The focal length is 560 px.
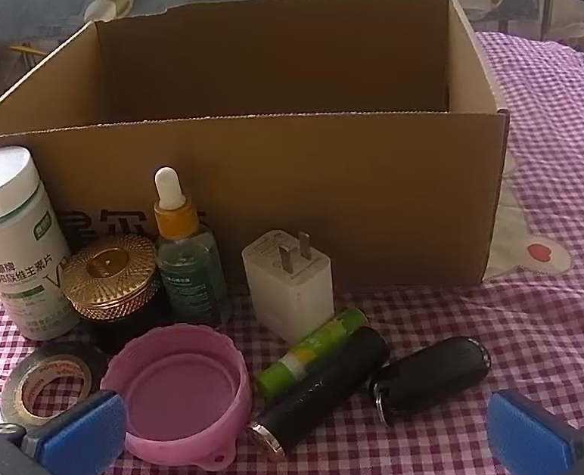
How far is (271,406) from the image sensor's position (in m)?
0.239

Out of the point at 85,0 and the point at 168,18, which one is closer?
the point at 168,18

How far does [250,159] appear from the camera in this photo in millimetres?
268

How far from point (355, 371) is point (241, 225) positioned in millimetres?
98

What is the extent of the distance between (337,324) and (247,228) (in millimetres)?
69

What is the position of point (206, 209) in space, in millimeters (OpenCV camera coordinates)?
(-44, -15, 291)

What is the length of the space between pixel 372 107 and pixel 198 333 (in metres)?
0.266

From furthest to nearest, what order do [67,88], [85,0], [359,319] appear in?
[85,0], [67,88], [359,319]

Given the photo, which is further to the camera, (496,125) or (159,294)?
(159,294)

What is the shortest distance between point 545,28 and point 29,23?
1631 mm

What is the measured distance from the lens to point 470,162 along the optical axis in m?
0.254

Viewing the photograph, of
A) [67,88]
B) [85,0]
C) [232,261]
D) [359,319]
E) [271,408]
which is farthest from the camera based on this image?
[85,0]

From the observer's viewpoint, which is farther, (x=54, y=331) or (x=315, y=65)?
(x=315, y=65)

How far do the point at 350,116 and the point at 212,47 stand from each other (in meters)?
0.242

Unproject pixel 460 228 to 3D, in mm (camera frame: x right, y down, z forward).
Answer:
(86, -5, 280)

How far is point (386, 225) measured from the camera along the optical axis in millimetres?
284

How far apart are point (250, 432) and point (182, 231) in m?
0.097

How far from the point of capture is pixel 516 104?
469 millimetres

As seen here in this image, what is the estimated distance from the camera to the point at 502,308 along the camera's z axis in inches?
11.52

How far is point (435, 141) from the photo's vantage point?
0.249 m

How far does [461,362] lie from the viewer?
9.84 inches

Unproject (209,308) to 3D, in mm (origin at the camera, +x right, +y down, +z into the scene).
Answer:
(-42, 36, 286)

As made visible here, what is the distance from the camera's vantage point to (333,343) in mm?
269
